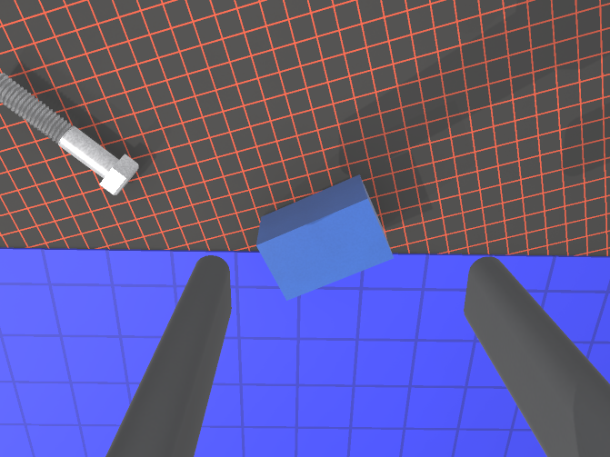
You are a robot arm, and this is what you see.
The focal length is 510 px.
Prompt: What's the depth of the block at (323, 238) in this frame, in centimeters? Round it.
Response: The camera is 19 cm from the block at (323, 238).

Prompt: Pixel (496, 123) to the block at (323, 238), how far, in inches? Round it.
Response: About 3 in.

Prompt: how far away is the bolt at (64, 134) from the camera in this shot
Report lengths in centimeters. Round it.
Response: 19 cm or so.

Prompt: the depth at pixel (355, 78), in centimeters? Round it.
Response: 20 cm, roughly.

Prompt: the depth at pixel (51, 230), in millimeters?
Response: Depth: 223 mm.

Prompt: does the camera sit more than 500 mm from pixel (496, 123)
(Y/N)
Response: N

